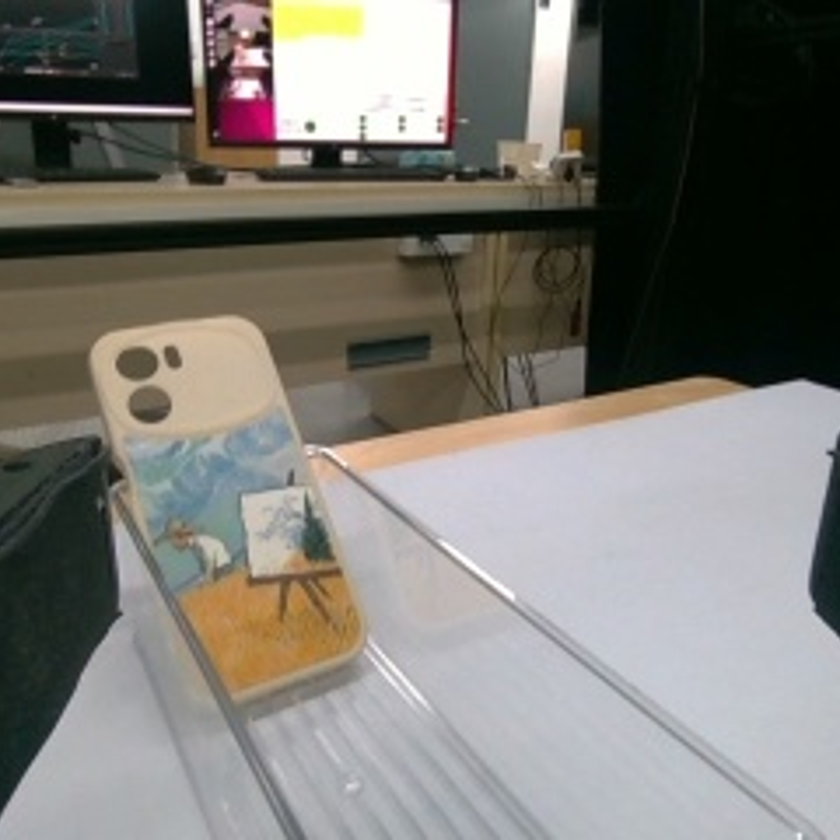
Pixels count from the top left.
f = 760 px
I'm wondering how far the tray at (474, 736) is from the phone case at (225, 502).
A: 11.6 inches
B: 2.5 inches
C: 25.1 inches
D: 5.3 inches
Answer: D: 5.3 inches
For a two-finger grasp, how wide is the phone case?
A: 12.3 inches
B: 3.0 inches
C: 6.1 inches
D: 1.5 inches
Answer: B: 3.0 inches
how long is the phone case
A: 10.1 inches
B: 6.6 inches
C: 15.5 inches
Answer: B: 6.6 inches
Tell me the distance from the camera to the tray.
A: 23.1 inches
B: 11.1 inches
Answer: B: 11.1 inches
